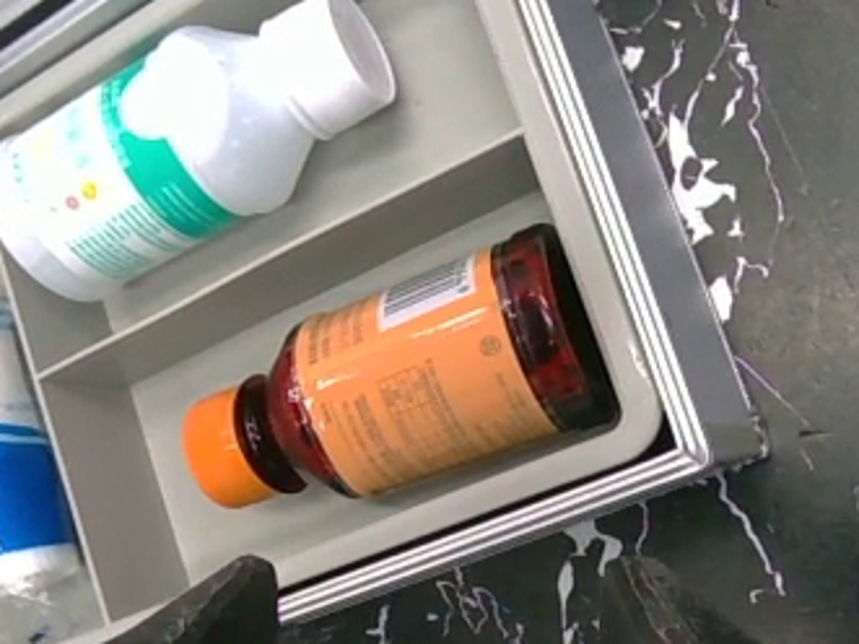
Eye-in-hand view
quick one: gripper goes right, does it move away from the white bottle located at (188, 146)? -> Yes.
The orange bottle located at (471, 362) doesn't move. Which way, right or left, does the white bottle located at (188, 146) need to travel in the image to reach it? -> Right.
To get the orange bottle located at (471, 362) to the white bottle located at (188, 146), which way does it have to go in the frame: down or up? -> Up.
